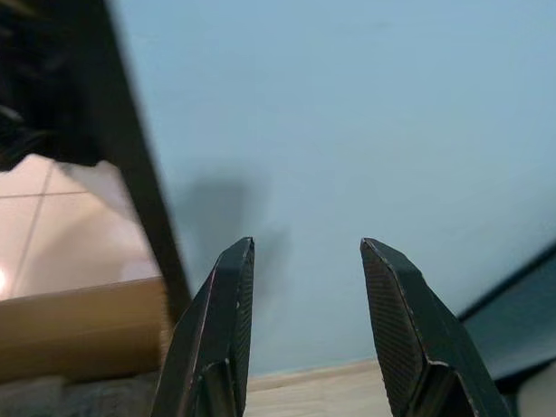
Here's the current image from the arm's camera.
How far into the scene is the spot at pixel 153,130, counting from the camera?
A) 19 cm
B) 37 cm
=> A
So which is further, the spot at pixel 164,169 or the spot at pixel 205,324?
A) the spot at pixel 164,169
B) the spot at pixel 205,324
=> A
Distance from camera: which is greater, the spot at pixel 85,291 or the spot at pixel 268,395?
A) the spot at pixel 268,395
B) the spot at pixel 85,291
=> A
